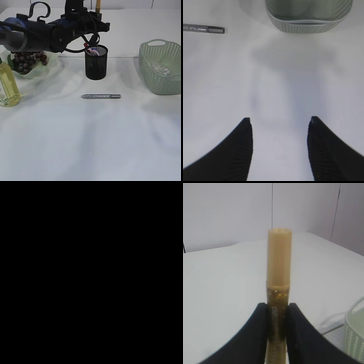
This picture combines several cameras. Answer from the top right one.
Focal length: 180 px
Expressed in the hand's own frame, the displacement to the silver glue pen seen at (x=193, y=28) is 17.5 cm to the left, 1.6 cm up and 31.3 cm forward.
